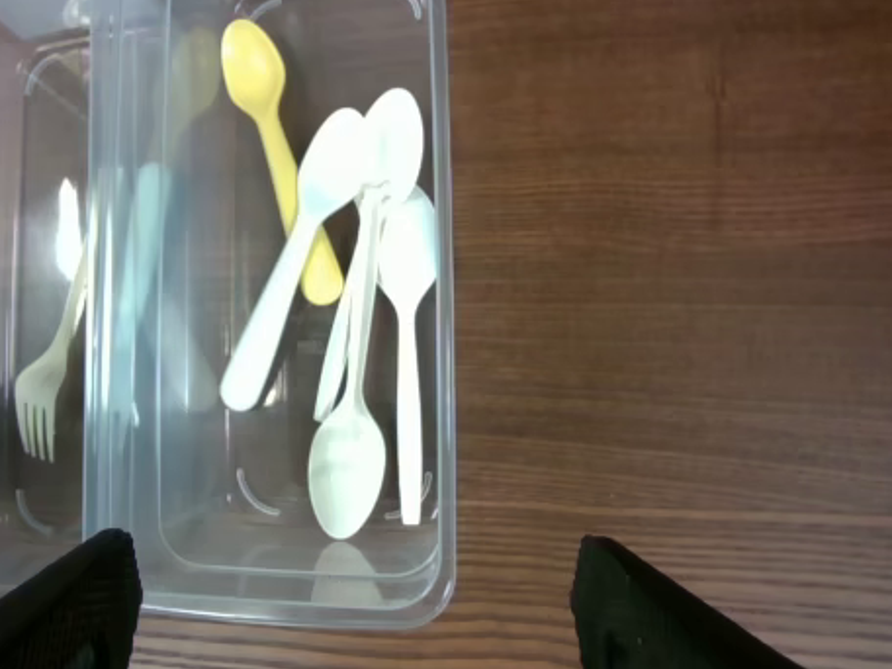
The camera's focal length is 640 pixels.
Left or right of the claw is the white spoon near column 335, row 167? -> left
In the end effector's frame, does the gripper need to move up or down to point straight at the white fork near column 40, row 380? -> down
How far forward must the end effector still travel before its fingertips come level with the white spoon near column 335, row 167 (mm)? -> 243
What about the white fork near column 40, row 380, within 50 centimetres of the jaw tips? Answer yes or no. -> yes
